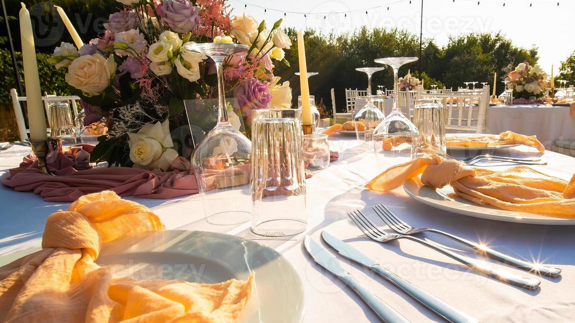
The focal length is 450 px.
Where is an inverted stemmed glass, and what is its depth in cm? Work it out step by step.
Location: (223, 155)
Opposite edges: (217, 43), (226, 225)
Size in pixels = sqrt((226 - 217)^2 + (225 - 43)^2) = 182 px
Actual size: about 23.2 cm
Distance = focal length * actual size / size in pixels = 450 * 23.2 / 182 = 57.4 cm
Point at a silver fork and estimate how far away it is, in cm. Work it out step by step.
Location: (459, 258)
Opposite edges: (346, 214), (538, 286)
Size in pixels = sqrt((538 - 346)^2 + (286 - 214)^2) = 205 px
Actual size: about 18.7 cm
Distance = focal length * actual size / size in pixels = 450 * 18.7 / 205 = 41.0 cm
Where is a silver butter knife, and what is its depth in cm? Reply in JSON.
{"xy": [405, 285], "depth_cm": 37.3}
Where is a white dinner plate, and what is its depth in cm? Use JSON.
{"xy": [481, 210], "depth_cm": 50.1}
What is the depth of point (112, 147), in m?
0.780
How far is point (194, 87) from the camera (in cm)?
75.5
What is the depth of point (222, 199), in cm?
57.9
